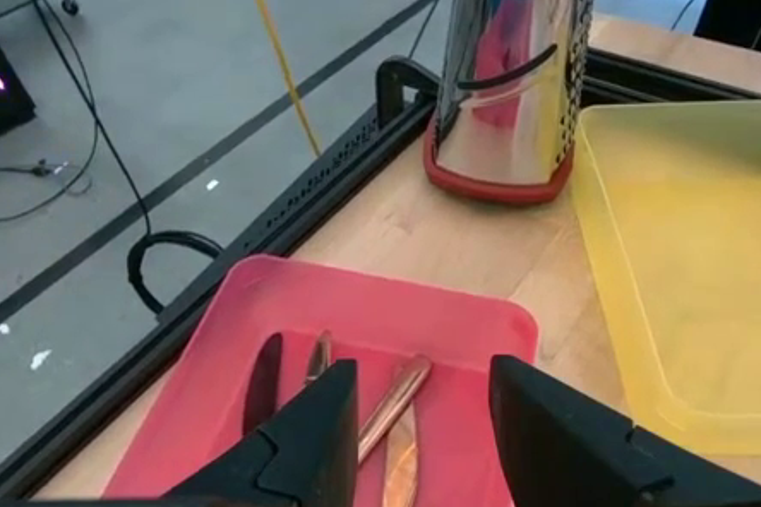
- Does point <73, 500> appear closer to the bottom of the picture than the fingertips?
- Yes.
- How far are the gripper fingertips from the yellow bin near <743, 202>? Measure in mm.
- 437 millimetres.
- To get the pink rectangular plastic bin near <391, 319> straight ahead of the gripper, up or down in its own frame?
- Down.
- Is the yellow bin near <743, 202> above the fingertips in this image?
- Yes.
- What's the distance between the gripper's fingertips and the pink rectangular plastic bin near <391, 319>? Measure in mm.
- 243 millimetres.
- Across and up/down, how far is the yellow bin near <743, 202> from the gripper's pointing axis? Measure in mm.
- Right: 283 millimetres, then down: 35 millimetres.
